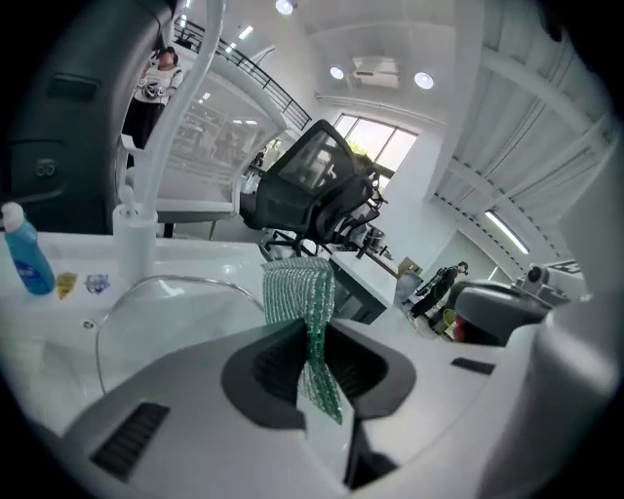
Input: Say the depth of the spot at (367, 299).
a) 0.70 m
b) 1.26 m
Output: a) 0.70 m
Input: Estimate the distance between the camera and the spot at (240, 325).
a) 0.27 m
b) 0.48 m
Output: a) 0.27 m
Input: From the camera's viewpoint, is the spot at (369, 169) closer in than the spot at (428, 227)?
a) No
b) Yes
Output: b) Yes
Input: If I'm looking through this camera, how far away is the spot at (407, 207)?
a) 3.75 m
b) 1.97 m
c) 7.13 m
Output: a) 3.75 m
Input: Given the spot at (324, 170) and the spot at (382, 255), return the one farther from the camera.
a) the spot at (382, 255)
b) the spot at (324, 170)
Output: a) the spot at (382, 255)
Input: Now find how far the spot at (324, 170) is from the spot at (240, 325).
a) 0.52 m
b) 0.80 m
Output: b) 0.80 m
